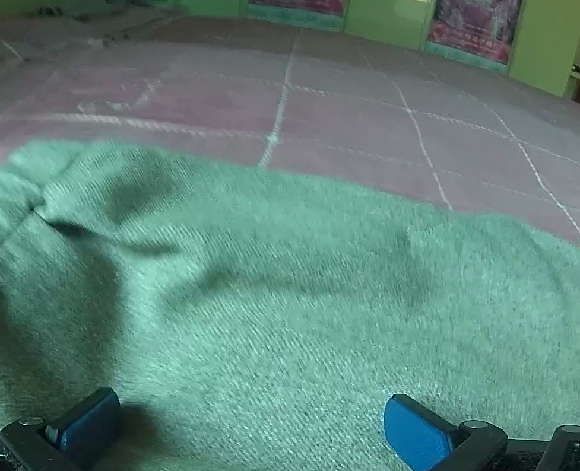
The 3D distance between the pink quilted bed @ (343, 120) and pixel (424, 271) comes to 27.5 cm.
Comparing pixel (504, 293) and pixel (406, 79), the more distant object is pixel (406, 79).
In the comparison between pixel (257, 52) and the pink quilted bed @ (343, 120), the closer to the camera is the pink quilted bed @ (343, 120).
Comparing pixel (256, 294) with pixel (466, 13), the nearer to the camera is pixel (256, 294).
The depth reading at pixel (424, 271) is 22.4 cm.
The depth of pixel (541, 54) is 169.0 cm.
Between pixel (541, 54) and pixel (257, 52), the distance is 165.4 cm.
